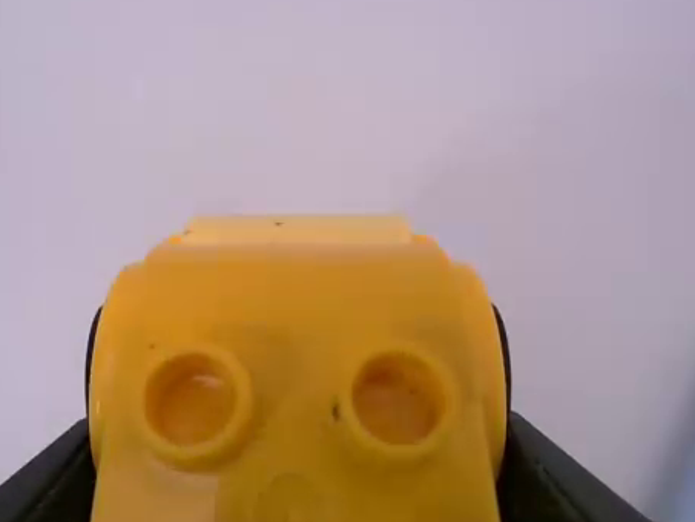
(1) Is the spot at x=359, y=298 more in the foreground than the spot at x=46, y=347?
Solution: yes
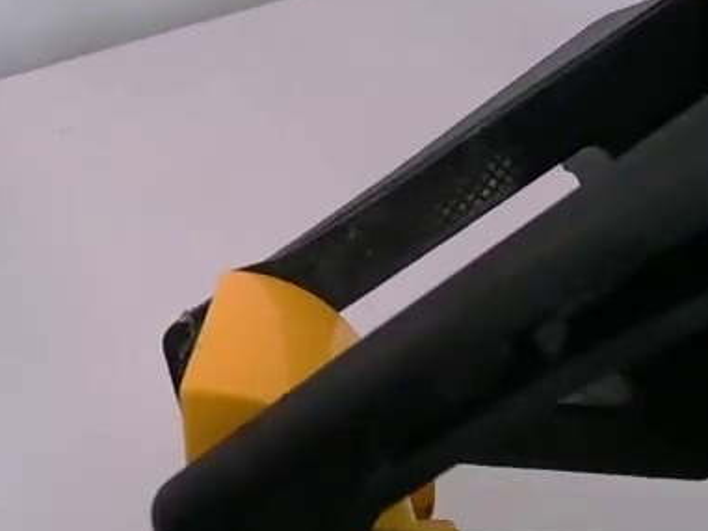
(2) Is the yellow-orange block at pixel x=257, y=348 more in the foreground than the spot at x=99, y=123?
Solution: yes
